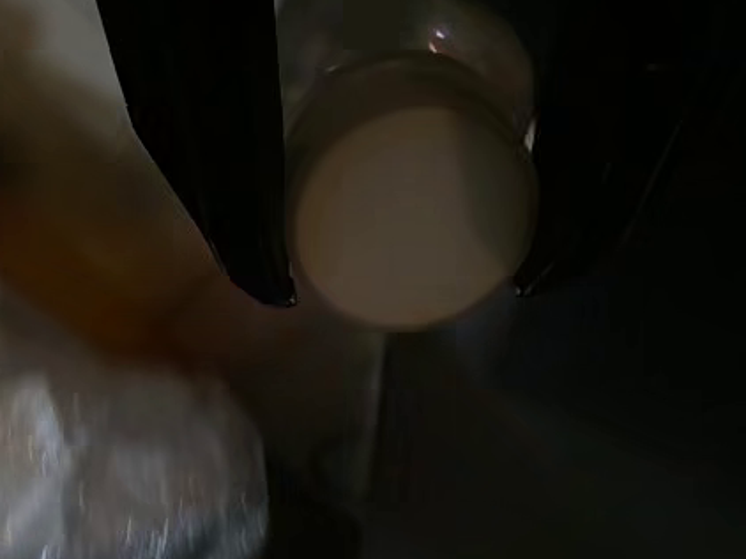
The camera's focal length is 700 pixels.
Measured across, the white cap comes to 1.2 inches.
